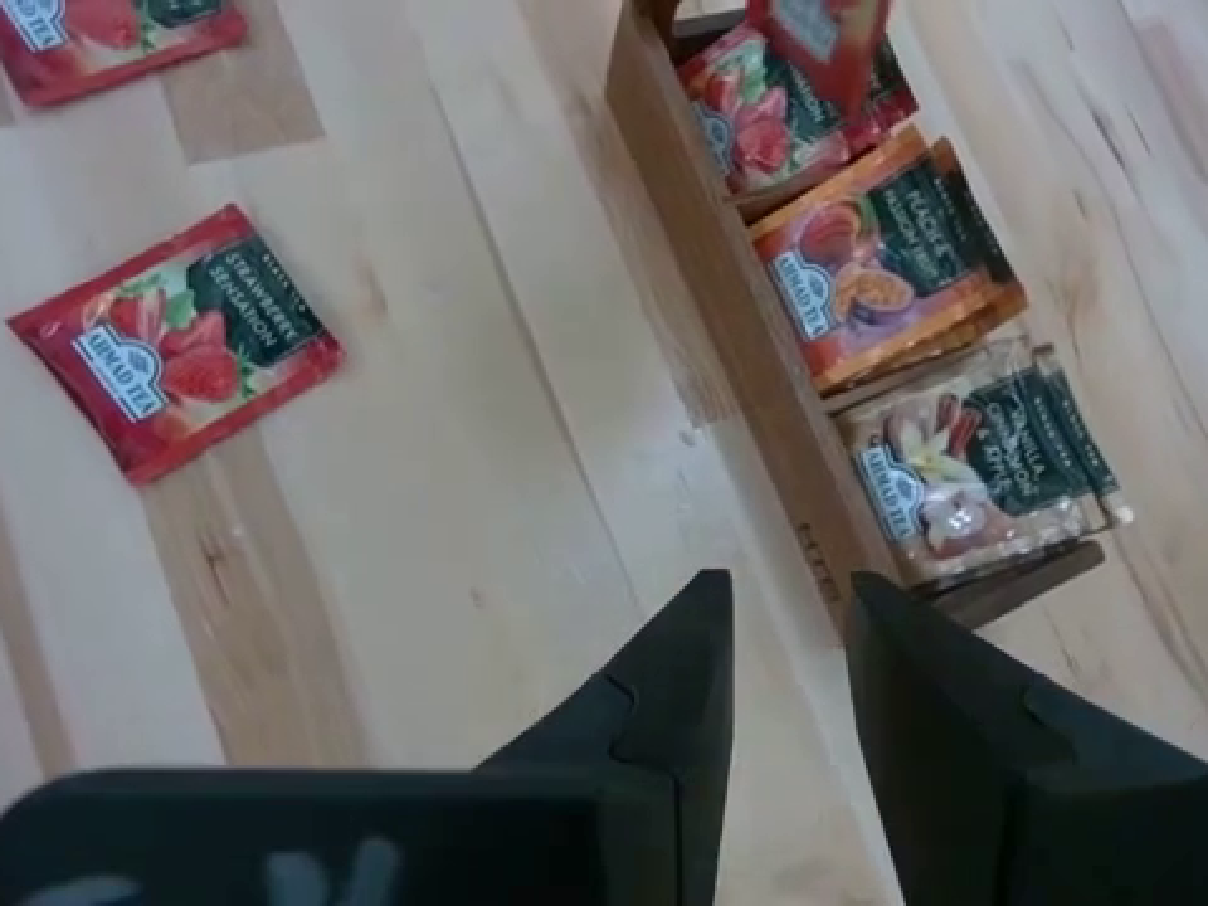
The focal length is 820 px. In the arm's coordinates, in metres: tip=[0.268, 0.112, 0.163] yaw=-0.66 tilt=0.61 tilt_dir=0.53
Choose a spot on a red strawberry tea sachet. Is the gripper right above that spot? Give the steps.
Red strawberry tea sachet: at (182, 343)
Going straight down, the gripper lands at: (608, 614)
Gap right in the picture ≈ -0.141 m
Gap up in the picture ≈ 0.083 m
Picture right, in the arm's axes = (cos(yaw), sin(yaw)) = (cos(-0.66), sin(-0.66)) = (0.790, -0.613)
Picture up, in the arm's axes = (-sin(yaw), cos(yaw)) = (0.613, 0.790)
Move = gap right × picture right + gap up × picture up = -0.141 × (0.790, -0.613) + 0.083 × (0.613, 0.790) = (-0.061, 0.152) m
Target = tip + move = (0.268, 0.112) + (-0.061, 0.152) = (0.207, 0.264) m
Length of the move = √((-0.061)² + 0.152²) = 0.164 m
Lined up (within 0.02 m)? 0.164 ≥ 0.02, so no
